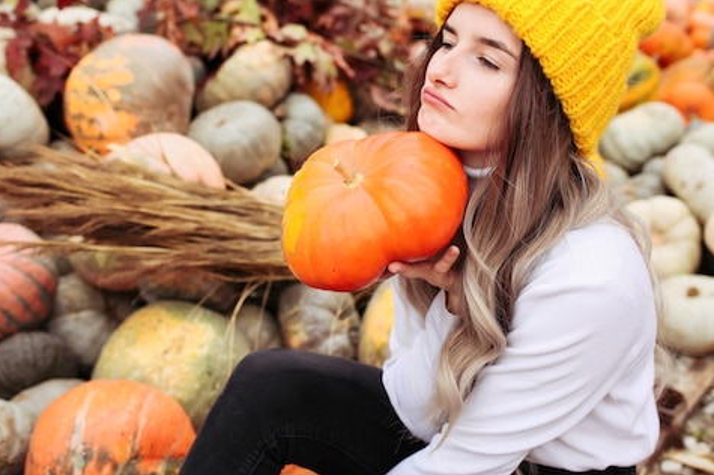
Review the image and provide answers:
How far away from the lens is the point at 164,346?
302 centimetres

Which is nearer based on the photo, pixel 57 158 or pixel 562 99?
pixel 562 99

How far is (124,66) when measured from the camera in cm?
393

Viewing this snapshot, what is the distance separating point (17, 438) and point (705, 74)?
195 inches

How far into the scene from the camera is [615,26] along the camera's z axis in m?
1.74

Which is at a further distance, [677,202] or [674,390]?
[677,202]

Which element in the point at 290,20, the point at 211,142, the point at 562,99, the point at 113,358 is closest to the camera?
the point at 562,99

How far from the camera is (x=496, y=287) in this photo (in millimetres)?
1753

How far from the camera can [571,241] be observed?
1689 mm

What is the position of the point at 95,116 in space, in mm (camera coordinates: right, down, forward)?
(-1221, -565, 3891)

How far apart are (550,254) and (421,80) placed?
0.59 m

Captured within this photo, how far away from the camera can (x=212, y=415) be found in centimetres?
206

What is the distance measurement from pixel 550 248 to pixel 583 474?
50cm

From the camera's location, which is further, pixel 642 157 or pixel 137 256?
pixel 642 157

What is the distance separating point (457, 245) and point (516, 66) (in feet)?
1.41

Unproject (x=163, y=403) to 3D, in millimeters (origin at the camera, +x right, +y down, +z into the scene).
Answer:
(-609, 522, 2613)

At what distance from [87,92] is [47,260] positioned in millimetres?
1007

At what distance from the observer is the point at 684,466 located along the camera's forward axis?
124 inches

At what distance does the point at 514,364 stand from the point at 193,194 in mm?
1937

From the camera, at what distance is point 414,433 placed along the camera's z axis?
2.04m

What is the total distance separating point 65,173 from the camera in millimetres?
3260

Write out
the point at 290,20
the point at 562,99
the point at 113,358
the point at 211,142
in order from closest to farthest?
the point at 562,99 < the point at 113,358 < the point at 211,142 < the point at 290,20

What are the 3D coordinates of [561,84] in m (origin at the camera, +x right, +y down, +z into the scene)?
(0.43, -0.32, 1.71)
